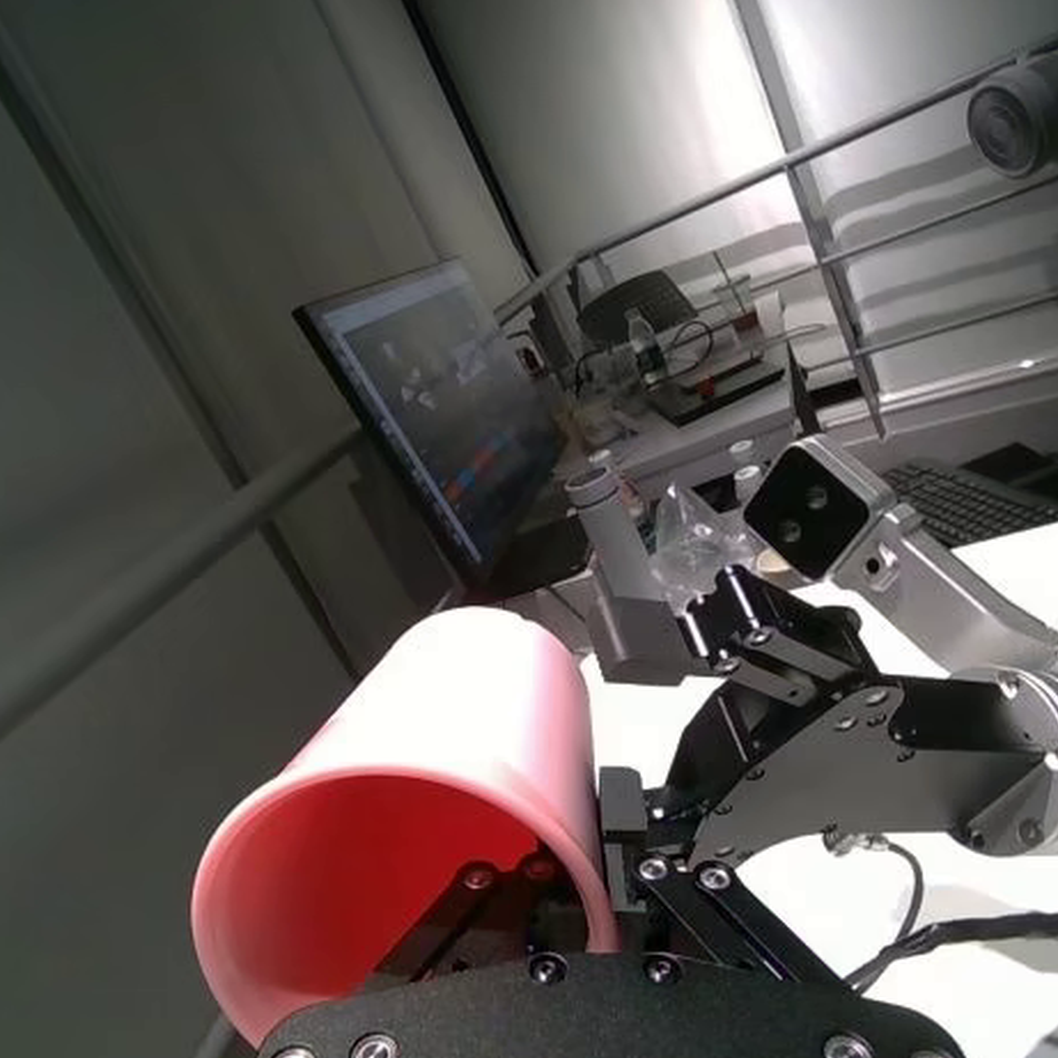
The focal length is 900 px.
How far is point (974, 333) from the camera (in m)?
2.924
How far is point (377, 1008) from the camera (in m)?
0.102
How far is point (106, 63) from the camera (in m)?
1.443
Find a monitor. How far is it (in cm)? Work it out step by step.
Location: (414, 347)
Opposite edges: (375, 285), (519, 517)
Size in the image = √((519 - 375)² + (517 - 285)²) = 273 px
Actual size ≈ 35.7 cm
Depth = focal length · actual size / size in the image = 900 · 35.7 / 273 = 117.7 cm
